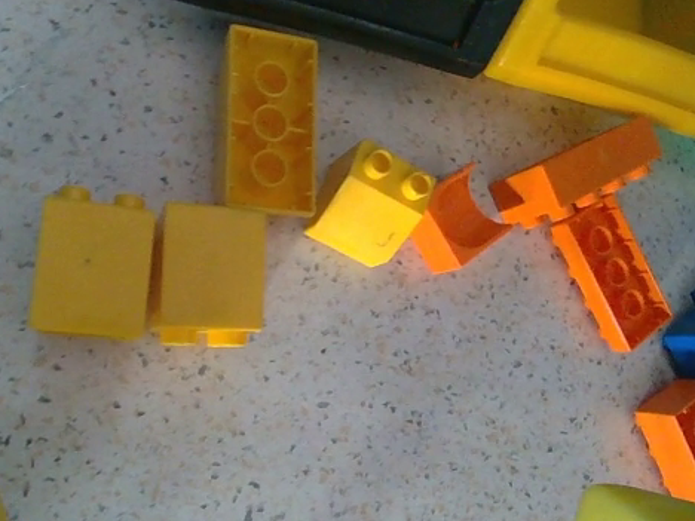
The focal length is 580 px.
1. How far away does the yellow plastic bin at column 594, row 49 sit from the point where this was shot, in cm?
21.9 centimeters.
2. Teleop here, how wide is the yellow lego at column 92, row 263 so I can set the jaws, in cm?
3.1 centimeters.
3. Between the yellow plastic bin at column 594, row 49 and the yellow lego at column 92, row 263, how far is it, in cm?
20.1 centimeters.
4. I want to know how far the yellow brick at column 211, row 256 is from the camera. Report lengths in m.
0.176 meters.
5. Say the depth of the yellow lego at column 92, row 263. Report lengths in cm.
16.5 centimeters.
